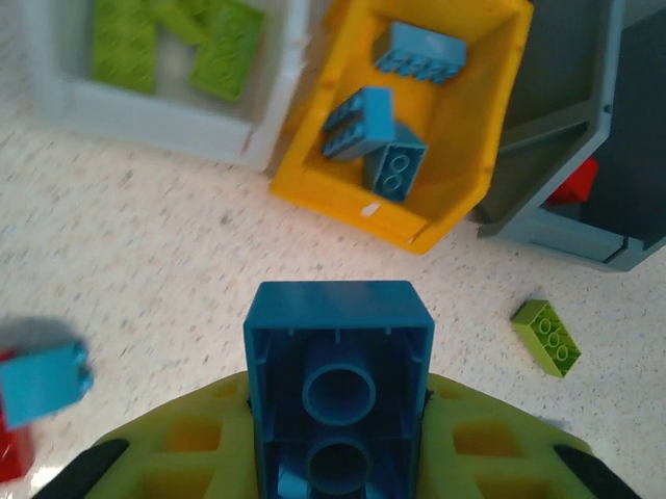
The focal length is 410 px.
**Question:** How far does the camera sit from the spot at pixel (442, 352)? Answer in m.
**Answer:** 0.329 metres

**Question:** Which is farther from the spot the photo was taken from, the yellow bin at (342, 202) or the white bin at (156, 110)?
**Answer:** the yellow bin

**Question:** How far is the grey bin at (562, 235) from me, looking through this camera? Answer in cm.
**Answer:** 30.5 centimetres

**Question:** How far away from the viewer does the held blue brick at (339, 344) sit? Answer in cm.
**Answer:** 7.2 centimetres

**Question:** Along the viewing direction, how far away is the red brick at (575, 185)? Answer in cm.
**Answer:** 34.3 centimetres

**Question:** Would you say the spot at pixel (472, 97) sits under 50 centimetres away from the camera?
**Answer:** yes

